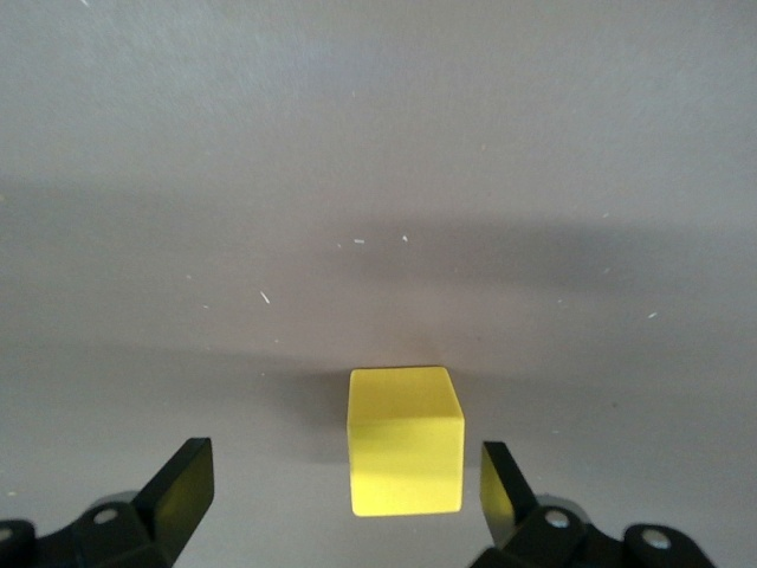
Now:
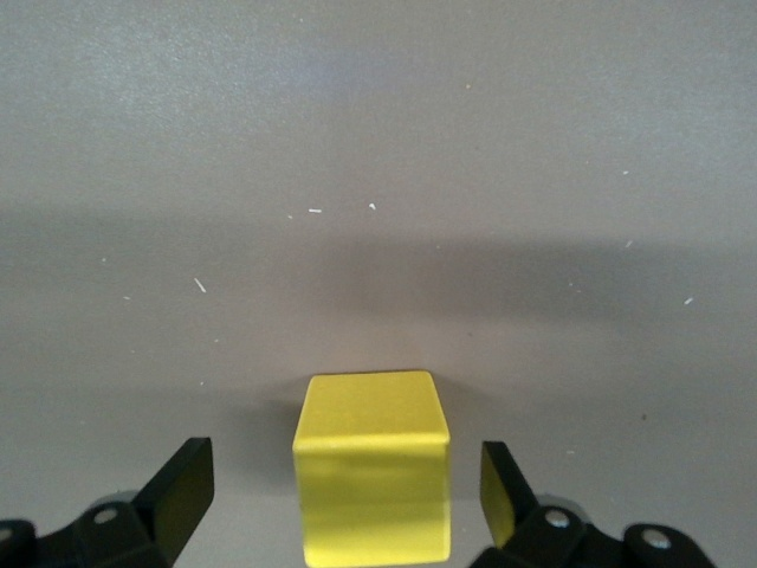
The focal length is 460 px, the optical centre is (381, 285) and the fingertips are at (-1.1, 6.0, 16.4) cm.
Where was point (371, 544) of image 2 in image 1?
[403, 499]
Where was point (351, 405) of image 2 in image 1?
[386, 394]
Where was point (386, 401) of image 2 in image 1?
[413, 391]
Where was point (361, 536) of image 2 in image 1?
[395, 493]
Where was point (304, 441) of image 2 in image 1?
[352, 422]
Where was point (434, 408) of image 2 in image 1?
[451, 397]
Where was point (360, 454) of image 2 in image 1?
[395, 434]
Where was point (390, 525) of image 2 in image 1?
[417, 486]
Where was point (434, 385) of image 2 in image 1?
[450, 378]
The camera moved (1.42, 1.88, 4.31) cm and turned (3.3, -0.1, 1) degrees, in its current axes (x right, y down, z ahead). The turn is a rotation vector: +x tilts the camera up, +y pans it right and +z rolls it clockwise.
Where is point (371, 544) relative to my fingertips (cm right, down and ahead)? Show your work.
Same point in image 1: (403, 499)
Lens distortion: small
With the camera's turn undone = (403, 499) rotated by (-3.3, 0.1, -1) degrees = (409, 532)
Disparity in x = 409 − 371 = 38 px
Pixels from centre = 409 − 381 = 28 px
Depth = (focal length × move right − pixels from centre × move ahead) ÷ disparity = (460 × 1.42 − 28 × 4.31) ÷ 38 = (653.2 − 120.68) ÷ 38 = 532.52 ÷ 38 = 14.0 cm
Right of the camera = (x − centre x) × depth ÷ focal length = (371 − 381) × 14.0 ÷ 460 = -0.3 cm
Down from the camera = (y − centre y) × depth ÷ focal length = (544 − 285) × 14.0 ÷ 460 = 7.9 cm
Offset = (right, down, depth) − fingertips = (-0.3, 7.9, 14.0) − (-1.1, 6.0, 16.4) = (0.8, 1.9, -2.4) cm
Between the fingers? maybe
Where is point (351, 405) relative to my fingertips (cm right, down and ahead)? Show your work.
Same point in image 1: (386, 394)
Lens distortion: small
With the camera's turn undone = (386, 394) rotated by (-3.3, 0.1, -1) degrees = (389, 422)
Disparity in x = 389 − 351 = 38 px
Pixels from centre = 389 − 381 = 8 px
Depth = (focal length × move right − pixels from centre × move ahead) ÷ disparity = (460 × 1.42 − 8 × 4.31) ÷ 38 = (653.2 − 34.48) ÷ 38 = 618.72 ÷ 38 = 16.3 cm
Right of the camera = (x − centre x) × depth ÷ focal length = (351 − 381) × 16.3 ÷ 460 = -1.1 cm
Down from the camera = (y − centre y) × depth ÷ focal length = (405 − 285) × 16.3 ÷ 460 = 4.3 cm
Offset = (right, down, depth) − fingertips = (-1.1, 4.3, 16.3) − (-1.1, 6.0, 16.4) = (0.0, -1.7, -0.1) cm
Between the fingers? maybe
